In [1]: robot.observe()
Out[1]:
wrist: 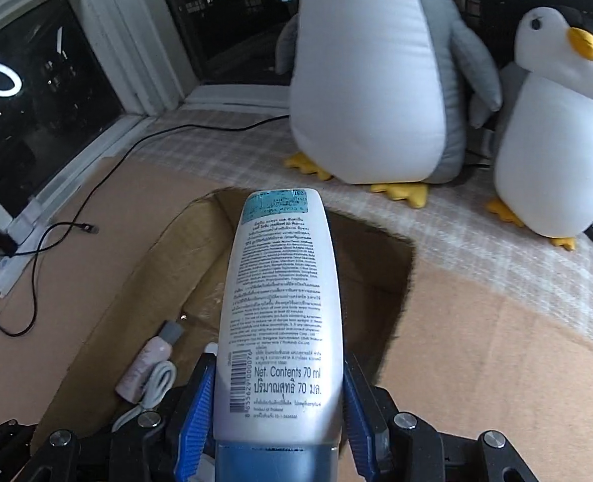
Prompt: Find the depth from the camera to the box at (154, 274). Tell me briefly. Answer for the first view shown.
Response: It's roughly 8.3 inches from the lens.

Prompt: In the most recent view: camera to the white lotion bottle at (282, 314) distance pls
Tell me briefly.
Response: Its depth is about 4.0 inches.

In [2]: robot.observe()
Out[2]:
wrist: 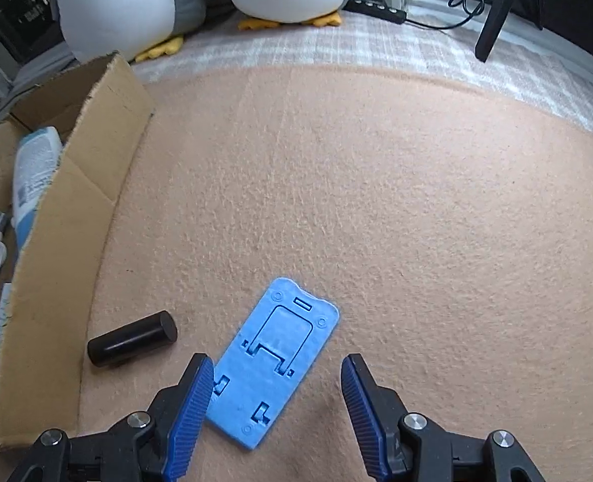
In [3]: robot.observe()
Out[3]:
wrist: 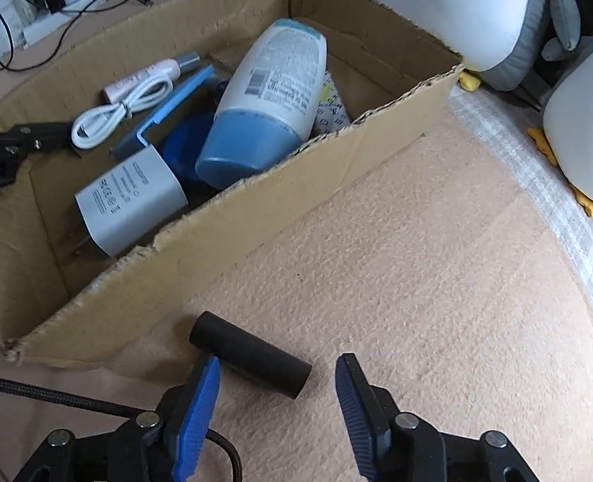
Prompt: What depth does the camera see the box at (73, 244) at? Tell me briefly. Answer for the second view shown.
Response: It's 5.4 inches away.

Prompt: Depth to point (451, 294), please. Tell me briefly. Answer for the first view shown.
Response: Somewhere near 8.5 inches.

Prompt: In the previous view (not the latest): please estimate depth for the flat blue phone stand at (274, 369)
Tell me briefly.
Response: Roughly 5.1 inches from the viewpoint.

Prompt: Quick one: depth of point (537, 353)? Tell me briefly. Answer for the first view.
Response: That's 6.7 inches.

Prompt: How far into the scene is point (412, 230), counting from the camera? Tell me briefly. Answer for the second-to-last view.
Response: The camera is 6.2 inches from point (412, 230).

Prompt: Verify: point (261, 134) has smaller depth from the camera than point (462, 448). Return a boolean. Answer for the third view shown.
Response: false

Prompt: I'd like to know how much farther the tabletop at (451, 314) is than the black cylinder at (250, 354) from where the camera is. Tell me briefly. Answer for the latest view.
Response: The tabletop at (451, 314) sits 1.1 inches further back.

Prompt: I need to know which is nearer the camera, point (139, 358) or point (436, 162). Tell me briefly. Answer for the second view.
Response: Closer: point (139, 358)

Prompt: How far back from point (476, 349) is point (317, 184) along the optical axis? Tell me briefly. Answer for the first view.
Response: Approximately 5.2 inches.

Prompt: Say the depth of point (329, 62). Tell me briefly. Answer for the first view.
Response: Estimated at 8.8 inches.

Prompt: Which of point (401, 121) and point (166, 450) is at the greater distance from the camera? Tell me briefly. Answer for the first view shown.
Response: It would be point (401, 121).

